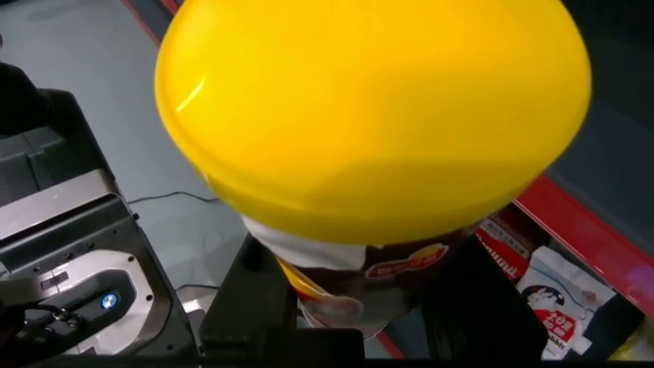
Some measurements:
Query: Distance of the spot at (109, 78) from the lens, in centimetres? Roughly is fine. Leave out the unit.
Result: 169
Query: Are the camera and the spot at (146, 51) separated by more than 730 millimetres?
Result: Yes.
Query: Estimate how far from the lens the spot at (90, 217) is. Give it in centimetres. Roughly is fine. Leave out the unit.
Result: 45
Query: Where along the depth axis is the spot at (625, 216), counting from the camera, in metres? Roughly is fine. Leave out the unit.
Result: 0.31
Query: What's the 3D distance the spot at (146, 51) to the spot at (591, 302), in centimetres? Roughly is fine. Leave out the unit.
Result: 207
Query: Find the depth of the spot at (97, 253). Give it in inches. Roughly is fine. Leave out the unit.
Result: 17
